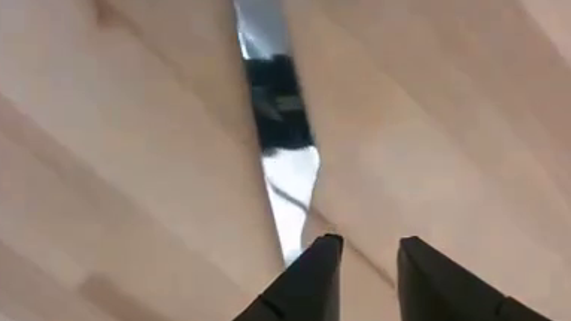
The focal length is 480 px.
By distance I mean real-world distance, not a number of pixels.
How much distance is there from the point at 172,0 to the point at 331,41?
4.9 centimetres

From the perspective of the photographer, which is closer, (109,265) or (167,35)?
(167,35)

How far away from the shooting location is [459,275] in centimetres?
8.1

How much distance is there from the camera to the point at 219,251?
17.6 centimetres

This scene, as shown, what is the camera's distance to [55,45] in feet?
0.509

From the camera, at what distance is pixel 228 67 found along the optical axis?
15.6 cm

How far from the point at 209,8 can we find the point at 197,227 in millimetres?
73

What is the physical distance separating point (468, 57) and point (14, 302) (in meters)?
0.181

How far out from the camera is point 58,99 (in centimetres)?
16.0

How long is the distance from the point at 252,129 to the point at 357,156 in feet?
0.118

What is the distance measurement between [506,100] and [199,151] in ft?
0.338

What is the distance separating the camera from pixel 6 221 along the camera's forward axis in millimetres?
174

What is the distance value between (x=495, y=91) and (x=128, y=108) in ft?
0.389

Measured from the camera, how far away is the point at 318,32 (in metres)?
0.150

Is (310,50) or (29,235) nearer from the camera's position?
(310,50)

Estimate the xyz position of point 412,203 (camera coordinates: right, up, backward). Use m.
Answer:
(0.045, -0.015, -0.168)

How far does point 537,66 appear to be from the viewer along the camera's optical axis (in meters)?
0.151

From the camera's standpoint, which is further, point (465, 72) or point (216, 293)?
point (216, 293)

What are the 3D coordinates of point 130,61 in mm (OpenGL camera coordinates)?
(-47, 30, -156)

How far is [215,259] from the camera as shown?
17.7cm

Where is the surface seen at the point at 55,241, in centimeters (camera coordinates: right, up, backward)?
(-8.0, -2.8, -17.6)
